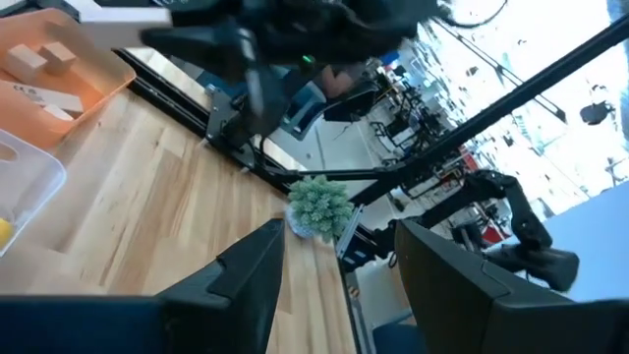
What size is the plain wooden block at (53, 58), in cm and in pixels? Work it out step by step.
Actual span ≈ 4.1 cm
Edge pixels: (45, 67), (66, 47)
Apparent span = √((66 − 45)² + (67 − 47)²) = 29 px
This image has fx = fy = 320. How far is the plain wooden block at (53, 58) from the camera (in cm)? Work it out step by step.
Depth = focal length × actual span ÷ apparent span = 320 × 4.1 ÷ 29 = 45.2 cm
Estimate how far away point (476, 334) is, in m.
0.065
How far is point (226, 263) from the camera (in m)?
0.072
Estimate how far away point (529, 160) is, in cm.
386.0
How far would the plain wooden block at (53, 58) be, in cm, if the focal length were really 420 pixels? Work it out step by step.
Depth = focal length × actual span ÷ apparent span = 420 × 4.1 ÷ 29 = 59.4 cm
